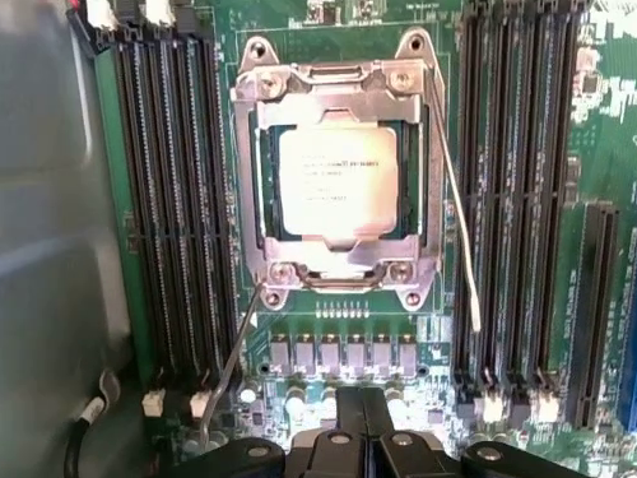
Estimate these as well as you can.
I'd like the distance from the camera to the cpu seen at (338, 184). 18.7 cm
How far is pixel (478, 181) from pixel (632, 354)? 9.3 cm
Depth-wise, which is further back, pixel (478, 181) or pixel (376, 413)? pixel (478, 181)
